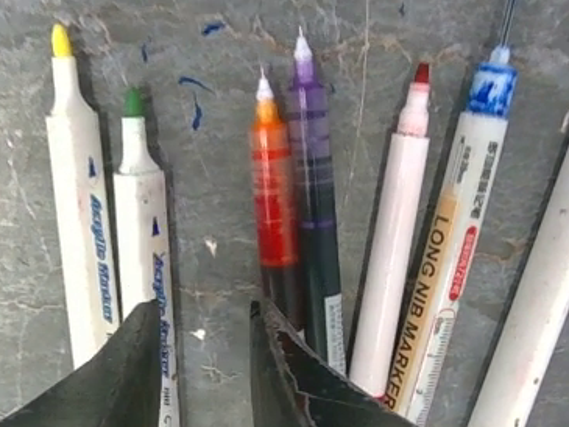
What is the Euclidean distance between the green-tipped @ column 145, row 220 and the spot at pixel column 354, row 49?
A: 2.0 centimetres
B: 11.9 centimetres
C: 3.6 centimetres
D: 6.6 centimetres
D
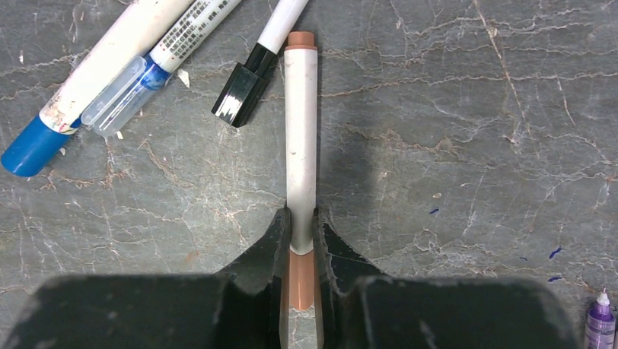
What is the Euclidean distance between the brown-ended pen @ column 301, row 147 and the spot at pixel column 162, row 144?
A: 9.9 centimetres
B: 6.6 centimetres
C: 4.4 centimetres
B
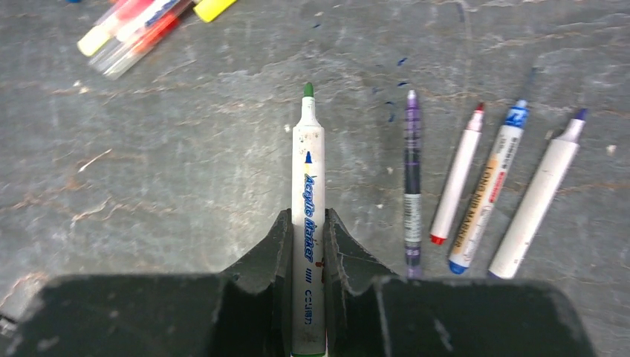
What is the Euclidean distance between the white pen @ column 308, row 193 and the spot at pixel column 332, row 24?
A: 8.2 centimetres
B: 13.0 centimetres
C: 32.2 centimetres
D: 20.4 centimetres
B
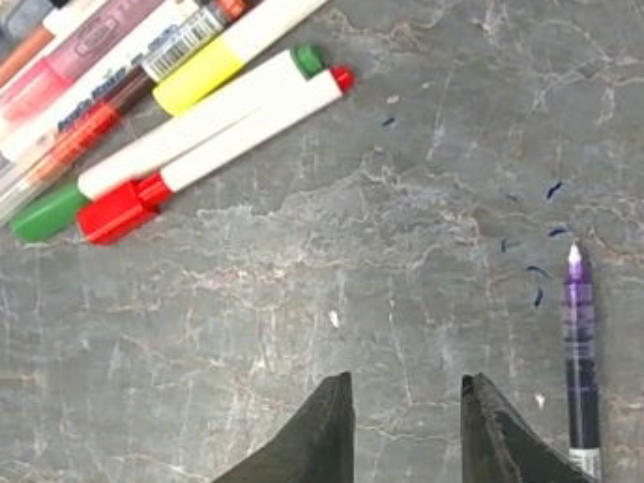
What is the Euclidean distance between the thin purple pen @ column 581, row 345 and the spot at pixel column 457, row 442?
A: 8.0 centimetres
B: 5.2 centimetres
B
